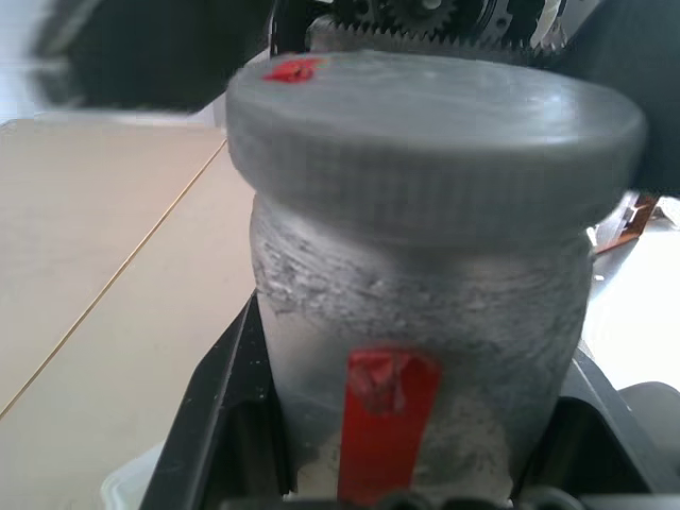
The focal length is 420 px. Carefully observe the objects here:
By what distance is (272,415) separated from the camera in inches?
2.43

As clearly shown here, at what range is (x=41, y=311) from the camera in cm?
32.7

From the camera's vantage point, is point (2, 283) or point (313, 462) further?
point (2, 283)

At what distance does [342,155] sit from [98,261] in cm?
40.3

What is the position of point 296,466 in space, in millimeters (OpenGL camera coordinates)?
(-7, -33, -66)

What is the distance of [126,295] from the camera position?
0.350m

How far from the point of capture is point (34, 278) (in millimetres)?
360

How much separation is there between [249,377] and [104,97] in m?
0.048

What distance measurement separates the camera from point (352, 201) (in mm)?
52

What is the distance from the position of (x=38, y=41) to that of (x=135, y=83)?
14 mm

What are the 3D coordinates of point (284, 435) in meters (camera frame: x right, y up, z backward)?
(-0.009, -0.027, -0.064)

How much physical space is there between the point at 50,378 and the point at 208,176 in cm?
33.2

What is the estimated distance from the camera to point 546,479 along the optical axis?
6.5 cm

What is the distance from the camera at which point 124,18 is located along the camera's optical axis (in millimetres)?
62

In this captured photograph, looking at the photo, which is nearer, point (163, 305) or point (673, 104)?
point (673, 104)

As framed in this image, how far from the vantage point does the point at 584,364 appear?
0.068 metres

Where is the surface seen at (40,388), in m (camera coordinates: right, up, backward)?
(-0.196, -0.085, -0.270)

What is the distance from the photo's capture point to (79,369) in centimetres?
28.5

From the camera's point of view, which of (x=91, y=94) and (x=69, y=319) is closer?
(x=91, y=94)

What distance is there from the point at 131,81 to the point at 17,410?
281 millimetres
